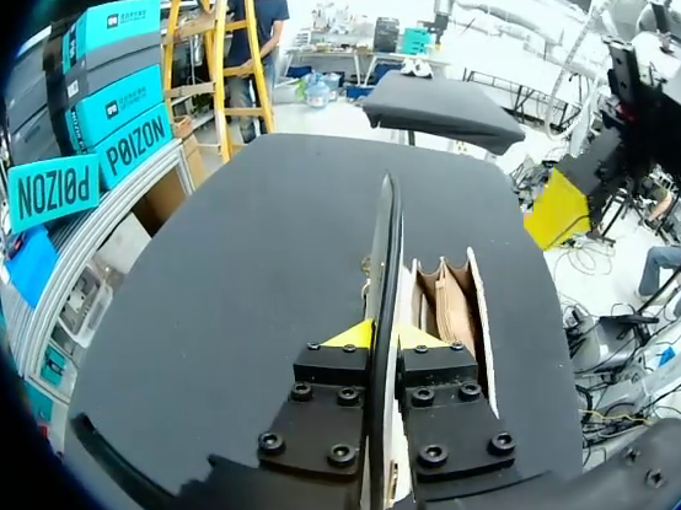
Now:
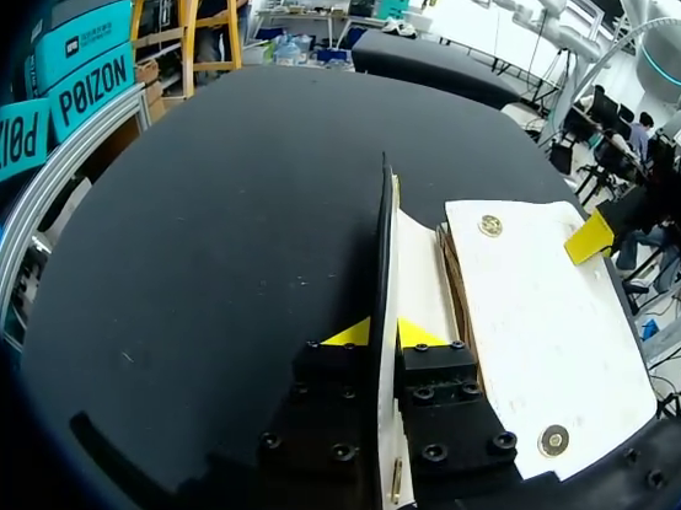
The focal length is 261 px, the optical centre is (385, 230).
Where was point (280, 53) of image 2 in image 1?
[310, 92]
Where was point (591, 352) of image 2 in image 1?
hidden
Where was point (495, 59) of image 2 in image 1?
[520, 86]
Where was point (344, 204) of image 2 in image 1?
[321, 274]
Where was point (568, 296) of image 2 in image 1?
hidden
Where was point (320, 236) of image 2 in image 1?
[302, 296]
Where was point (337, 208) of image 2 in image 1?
[316, 277]
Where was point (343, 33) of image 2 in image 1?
[370, 69]
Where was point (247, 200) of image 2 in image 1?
[261, 270]
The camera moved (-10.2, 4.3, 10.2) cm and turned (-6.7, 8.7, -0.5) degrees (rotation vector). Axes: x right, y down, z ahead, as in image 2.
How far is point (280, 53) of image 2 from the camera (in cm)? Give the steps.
Match in image 1: (310, 92)
Lens distortion: too large to triangulate
Estimated depth ≈ 294.0 cm
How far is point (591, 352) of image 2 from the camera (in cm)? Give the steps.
Match in image 1: hidden, so can't triangulate
Estimated depth ≈ 11.2 cm
